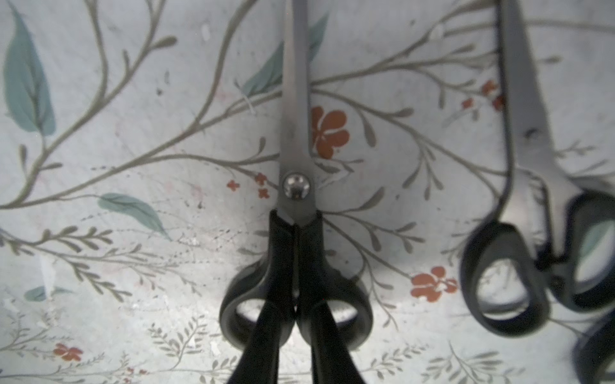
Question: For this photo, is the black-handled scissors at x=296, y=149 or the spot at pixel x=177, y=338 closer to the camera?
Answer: The black-handled scissors at x=296, y=149.

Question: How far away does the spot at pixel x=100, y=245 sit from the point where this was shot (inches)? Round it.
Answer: 3 in.

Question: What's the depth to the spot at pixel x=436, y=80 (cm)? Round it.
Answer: 6 cm.

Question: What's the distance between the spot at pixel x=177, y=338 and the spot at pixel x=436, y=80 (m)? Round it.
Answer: 0.15 m.

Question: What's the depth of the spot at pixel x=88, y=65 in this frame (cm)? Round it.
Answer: 6 cm.

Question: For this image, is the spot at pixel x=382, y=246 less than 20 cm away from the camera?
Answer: Yep.

